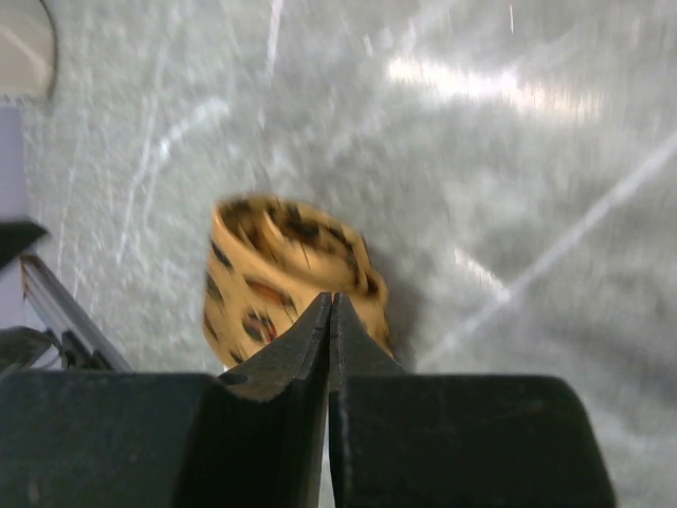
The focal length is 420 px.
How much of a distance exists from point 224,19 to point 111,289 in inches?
12.87

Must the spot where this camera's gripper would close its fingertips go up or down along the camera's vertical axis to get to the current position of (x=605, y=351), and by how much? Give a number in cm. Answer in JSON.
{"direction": "down", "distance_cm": 1.9}

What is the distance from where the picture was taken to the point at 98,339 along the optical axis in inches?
20.17

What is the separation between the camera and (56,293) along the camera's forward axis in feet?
1.954

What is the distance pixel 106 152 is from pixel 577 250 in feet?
1.374

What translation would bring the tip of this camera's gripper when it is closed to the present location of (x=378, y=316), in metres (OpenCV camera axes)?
(0.020, 0.012, 0.043)

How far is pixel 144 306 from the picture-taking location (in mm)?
406

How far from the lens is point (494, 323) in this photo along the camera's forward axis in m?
0.179

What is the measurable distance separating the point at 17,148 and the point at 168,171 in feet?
1.411

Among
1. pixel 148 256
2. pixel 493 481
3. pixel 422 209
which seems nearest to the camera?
pixel 493 481

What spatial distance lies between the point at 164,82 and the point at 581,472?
1.170 ft

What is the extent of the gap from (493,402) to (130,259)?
0.440 m

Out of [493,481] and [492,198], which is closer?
[493,481]

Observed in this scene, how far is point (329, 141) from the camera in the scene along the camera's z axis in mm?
221

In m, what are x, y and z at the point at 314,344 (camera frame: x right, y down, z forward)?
(-0.007, 0.021, 0.096)

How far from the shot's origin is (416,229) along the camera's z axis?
0.644ft

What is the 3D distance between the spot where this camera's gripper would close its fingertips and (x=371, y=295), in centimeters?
4.3

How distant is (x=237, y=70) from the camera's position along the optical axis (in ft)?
0.850

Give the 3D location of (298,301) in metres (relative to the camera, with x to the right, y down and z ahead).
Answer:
(-0.020, 0.021, 0.178)

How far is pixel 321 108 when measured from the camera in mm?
221

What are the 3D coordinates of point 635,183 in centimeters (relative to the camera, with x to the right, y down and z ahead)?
(9.7, -2.3, 13.9)

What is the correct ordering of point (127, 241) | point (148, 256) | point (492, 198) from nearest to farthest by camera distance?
point (492, 198)
point (148, 256)
point (127, 241)

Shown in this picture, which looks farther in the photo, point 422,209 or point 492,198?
point 422,209

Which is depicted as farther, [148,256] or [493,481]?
[148,256]

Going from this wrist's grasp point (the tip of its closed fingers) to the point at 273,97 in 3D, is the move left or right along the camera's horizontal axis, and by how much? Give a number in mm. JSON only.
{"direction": "left", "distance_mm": 37}

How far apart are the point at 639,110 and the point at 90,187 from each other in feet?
1.596

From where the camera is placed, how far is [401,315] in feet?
0.690
